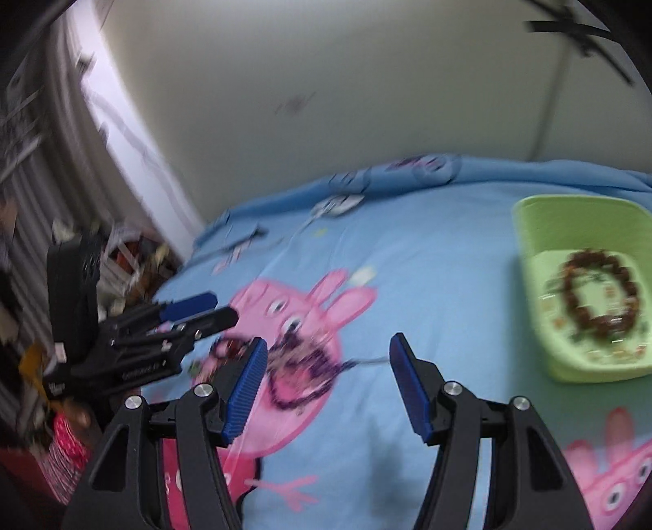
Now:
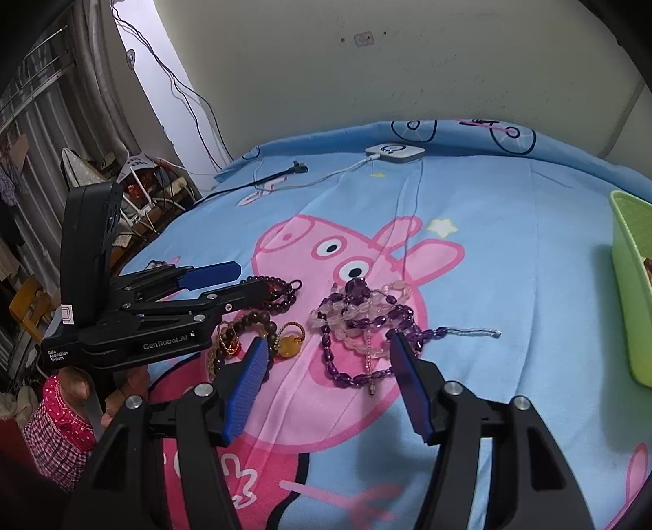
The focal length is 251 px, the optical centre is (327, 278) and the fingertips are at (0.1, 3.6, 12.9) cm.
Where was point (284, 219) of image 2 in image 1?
[247, 283]
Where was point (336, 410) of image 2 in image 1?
[278, 425]
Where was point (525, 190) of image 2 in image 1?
[445, 219]
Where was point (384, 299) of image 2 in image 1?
[311, 343]
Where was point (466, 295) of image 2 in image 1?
[373, 332]
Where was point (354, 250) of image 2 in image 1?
[294, 307]
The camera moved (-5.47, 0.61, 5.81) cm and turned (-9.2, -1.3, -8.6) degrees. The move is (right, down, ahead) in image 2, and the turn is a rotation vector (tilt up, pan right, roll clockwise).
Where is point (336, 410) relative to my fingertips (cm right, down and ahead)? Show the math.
Match in image 1: (278, 425)
Lens distortion: too large to triangulate
Estimated depth ~ 12.8 cm
Right of the camera ~ 0.5 cm
Down from the camera ~ 7.5 cm
From the fingertips = (right, down, depth) - fingertips = (0.5, 7.5, 12.8) - (0.1, 3.6, 12.9) = (0.4, 3.9, -0.1) cm
Is that point where the fingertips would close? no
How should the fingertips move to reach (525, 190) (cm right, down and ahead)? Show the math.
Match in image 1: (445, 219)
Lens distortion: too large to triangulate
Estimated depth ~ 20.2 cm
Right of the camera ~ 22.2 cm
Down from the camera ~ -9.9 cm
From the fingertips = (right, down, depth) - fingertips = (22.2, -9.9, 20.2) - (0.1, 3.6, 12.9) = (22.1, -13.5, 7.3) cm
Is that point where the fingertips would close? no
